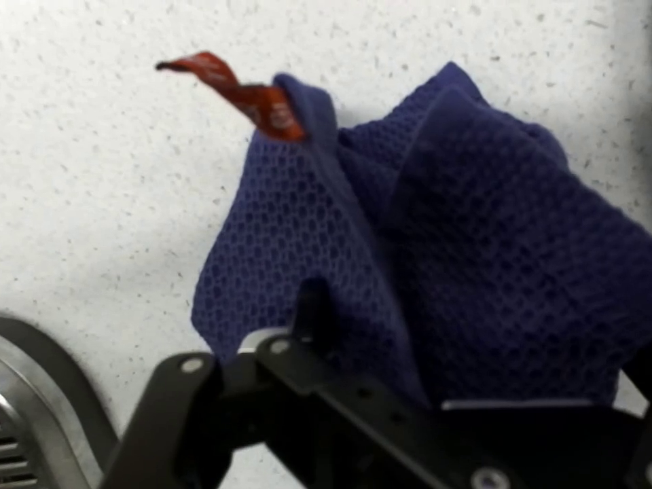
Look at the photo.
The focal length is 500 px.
Query: Do you think pixel <404, 22> or pixel <22, 125> is closer to the camera? Return JSON.
Result: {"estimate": "pixel <404, 22>"}
Query: Is the gap between the camera and pixel <166, 75> smaller than 0.3 m? Return JSON.
Result: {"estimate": true}
Query: Looking at this photo, what's the depth of pixel <121, 37>? (Unit: meters) Return JSON.
Result: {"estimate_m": 0.201}
Query: Quick one: pixel <545, 318> or pixel <88, 341>, which is farther out from the camera? Return JSON.
Result: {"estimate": "pixel <88, 341>"}
Query: I'd like the distance from the camera to pixel <367, 303>. (Unit: meters) Return JSON.
Result: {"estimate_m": 0.137}
Query: what's the real distance pixel <404, 22> to pixel <121, 37>
(Unit: meters) Return JSON.
Result: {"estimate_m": 0.113}
